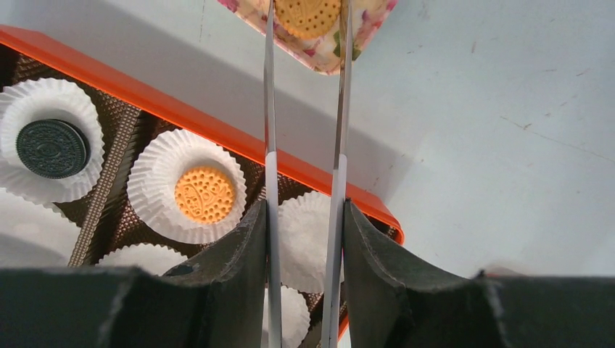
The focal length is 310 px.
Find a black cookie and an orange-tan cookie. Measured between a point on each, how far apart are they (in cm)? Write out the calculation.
Black cookie: at (52, 141), depth ≈ 23.4 cm
Orange-tan cookie: at (204, 188), depth ≈ 25.3 cm
Difference in the image plane ≈ 11.5 cm
Depth difference = 25.3 − 23.4 = 1.9 cm
Distance = √(difference in the image plane² + depth difference²) = √(11.5² + 1.9²) = 11.7 cm
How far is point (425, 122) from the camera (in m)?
0.27
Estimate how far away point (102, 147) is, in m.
0.24
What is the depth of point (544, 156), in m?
0.29
